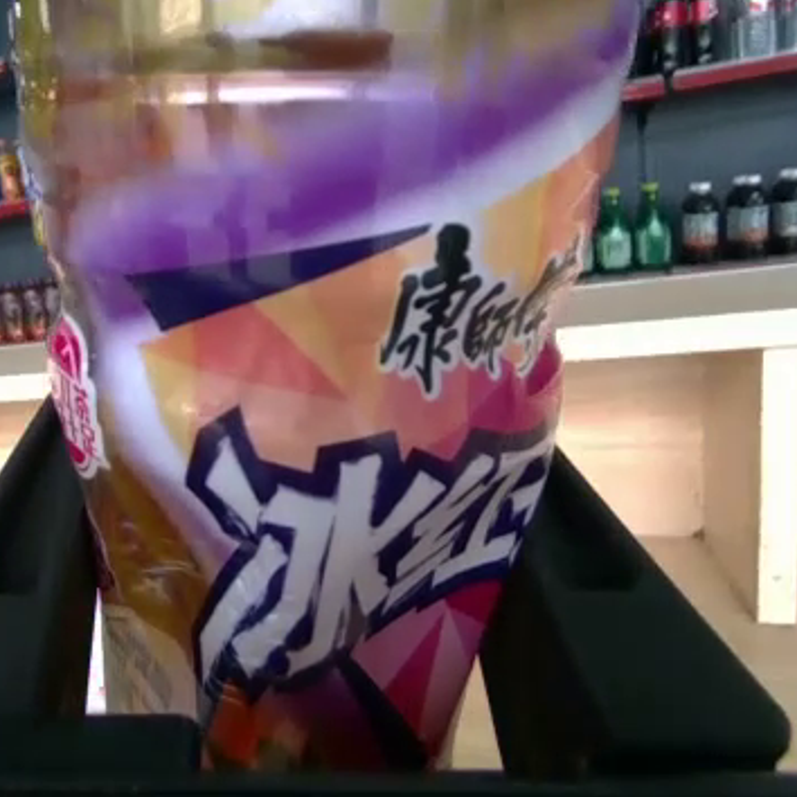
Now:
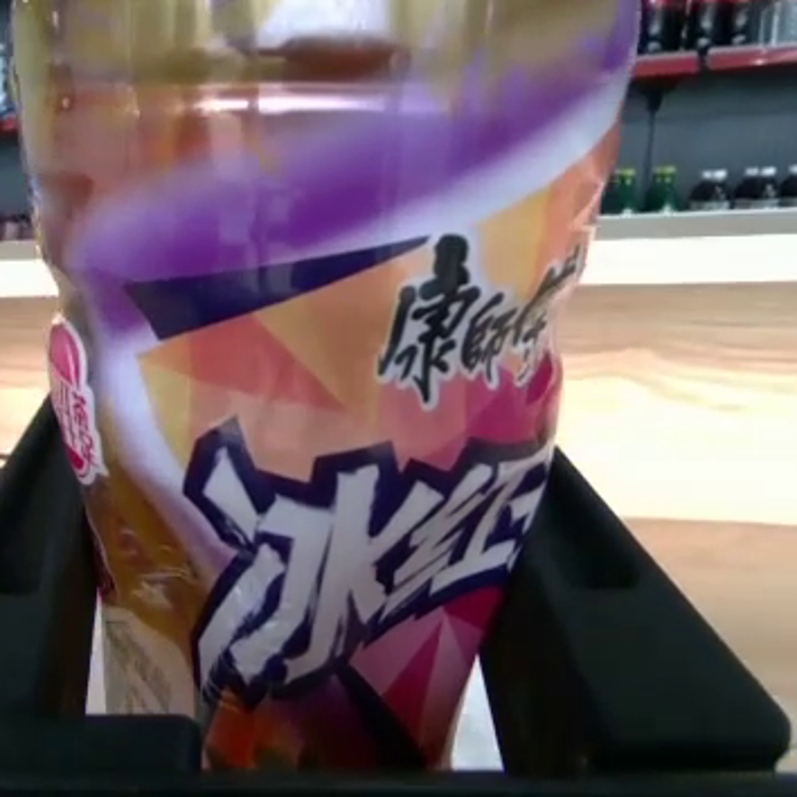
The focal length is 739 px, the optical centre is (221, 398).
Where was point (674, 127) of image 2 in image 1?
[660, 144]
